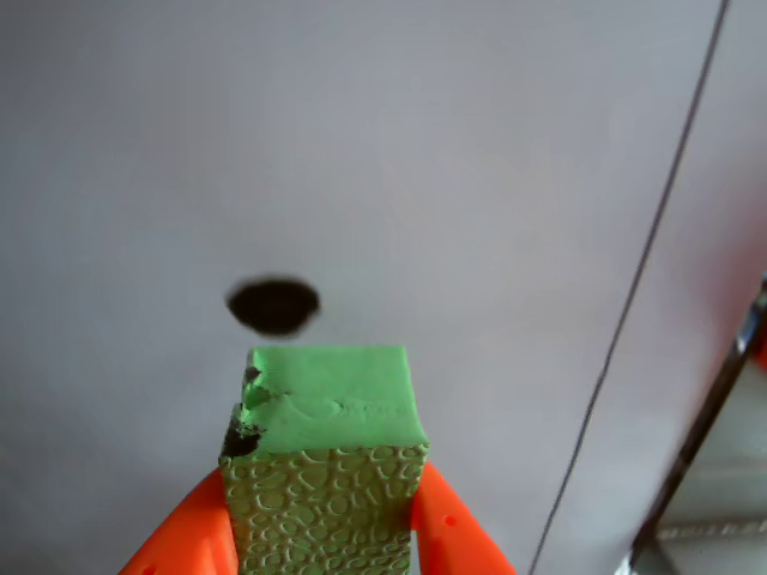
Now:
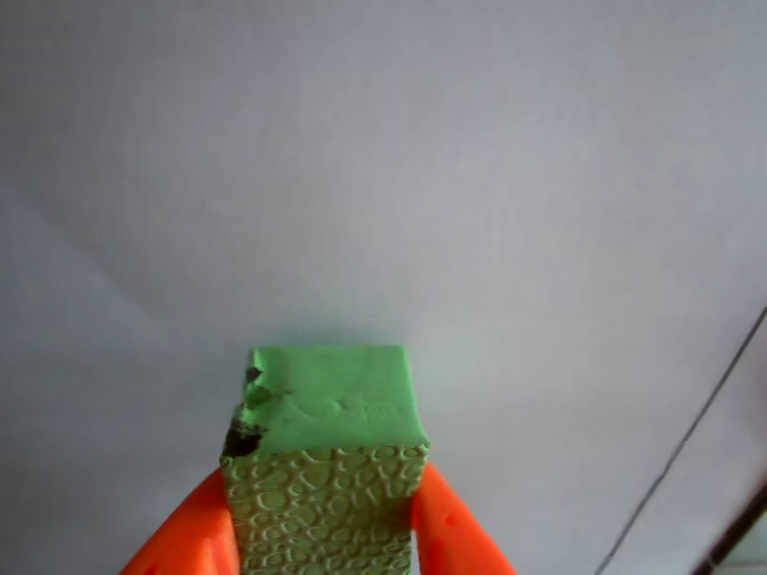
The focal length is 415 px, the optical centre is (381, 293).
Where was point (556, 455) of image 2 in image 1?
[498, 361]
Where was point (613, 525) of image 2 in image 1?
[570, 429]
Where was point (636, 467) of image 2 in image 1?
[578, 367]
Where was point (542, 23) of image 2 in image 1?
out of view
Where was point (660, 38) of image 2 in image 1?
out of view
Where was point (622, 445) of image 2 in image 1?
[558, 345]
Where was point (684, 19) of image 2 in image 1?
out of view
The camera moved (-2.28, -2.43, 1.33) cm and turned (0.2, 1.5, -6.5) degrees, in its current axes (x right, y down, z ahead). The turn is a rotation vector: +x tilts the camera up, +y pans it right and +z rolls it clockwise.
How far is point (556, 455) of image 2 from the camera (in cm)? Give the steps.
Same point in image 1: (498, 361)
Lens distortion: small
Without the rotation = (498, 361) rotated by (-0.2, -1.5, 6.5) degrees = (478, 374)
Disparity in y = 374 - 455 = -81 px
Pixels from centre = 374 - 293 = 81 px
Depth = (focal length * move down - pixels from centre * move ahead) / disparity = (415 * (-2.43) - 81 * 1.33) / (-81) = (-1008.45 - 107.73) / (-81) = -1116.18 / (-81) = 13.8 cm
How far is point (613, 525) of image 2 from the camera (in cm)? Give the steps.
Same point in image 1: (570, 429)
Lens distortion: small
Without the rotation = (570, 429) rotated by (-0.2, -1.5, 6.5) degrees = (541, 449)
Disparity in y = 449 - 525 = -76 px
Pixels from centre = 449 - 293 = 156 px
Depth = (focal length * move down - pixels from centre * move ahead) / disparity = (415 * (-2.43) - 156 * 1.33) / (-76) = (-1008.45 - 207.48) / (-76) = -1215.93 / (-76) = 16.0 cm
